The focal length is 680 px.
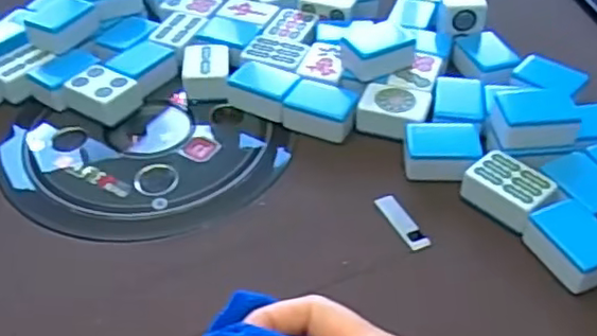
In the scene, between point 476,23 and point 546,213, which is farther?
point 476,23

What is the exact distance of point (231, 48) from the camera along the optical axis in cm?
58.6

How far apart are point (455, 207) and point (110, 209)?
243 mm

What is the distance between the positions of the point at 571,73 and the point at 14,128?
1.475 feet

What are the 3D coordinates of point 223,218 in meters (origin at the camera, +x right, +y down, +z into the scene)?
(-0.053, 0.036, 0.476)

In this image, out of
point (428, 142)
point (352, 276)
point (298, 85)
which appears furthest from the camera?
point (298, 85)

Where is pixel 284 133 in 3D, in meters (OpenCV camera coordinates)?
(-0.011, -0.028, 0.538)

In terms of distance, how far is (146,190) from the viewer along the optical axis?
493 millimetres

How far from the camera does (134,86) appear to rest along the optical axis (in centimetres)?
54.6

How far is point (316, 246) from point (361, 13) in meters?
0.281

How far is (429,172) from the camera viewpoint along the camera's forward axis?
0.488m

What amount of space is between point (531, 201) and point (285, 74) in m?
0.218

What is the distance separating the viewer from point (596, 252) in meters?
0.413

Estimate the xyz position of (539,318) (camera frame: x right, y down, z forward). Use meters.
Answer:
(0.146, 0.091, 0.412)

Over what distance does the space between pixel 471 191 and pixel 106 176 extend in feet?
0.869

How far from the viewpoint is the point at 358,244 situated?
17.86 inches

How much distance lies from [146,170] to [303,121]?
12.6 centimetres

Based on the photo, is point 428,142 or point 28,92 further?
point 28,92

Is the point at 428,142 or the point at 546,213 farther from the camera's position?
the point at 428,142

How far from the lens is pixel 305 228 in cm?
46.6

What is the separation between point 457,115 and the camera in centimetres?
51.5

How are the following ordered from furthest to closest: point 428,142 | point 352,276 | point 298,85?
point 298,85 > point 428,142 > point 352,276

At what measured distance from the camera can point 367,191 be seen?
0.490 m
